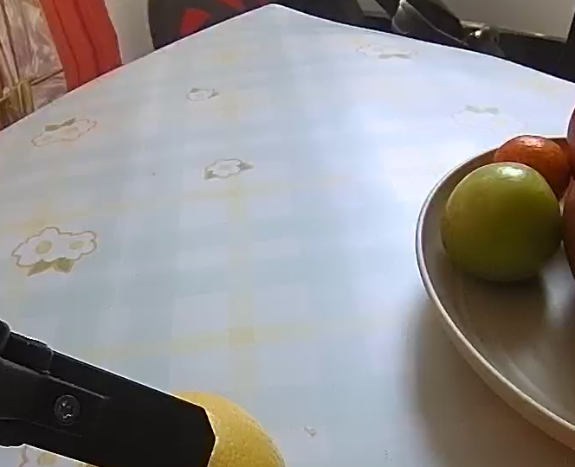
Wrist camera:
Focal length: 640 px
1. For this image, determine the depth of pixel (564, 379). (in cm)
21.2
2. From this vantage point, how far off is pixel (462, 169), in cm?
28.3
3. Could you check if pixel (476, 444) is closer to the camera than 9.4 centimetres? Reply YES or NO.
NO
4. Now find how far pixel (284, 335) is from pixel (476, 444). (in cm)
8.6
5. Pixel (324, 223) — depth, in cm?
30.5
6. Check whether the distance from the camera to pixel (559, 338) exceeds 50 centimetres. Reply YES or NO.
NO
